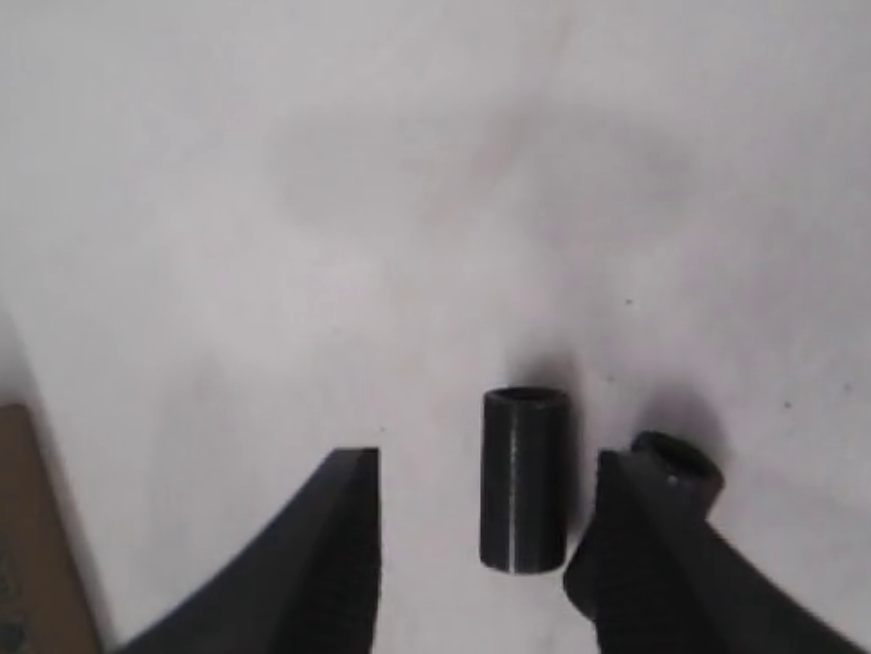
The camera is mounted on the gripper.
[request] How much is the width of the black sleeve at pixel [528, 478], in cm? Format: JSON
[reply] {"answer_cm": 2.1}
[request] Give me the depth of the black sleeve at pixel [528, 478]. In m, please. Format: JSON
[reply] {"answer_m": 0.171}
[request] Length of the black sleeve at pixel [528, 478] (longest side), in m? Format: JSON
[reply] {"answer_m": 0.035}
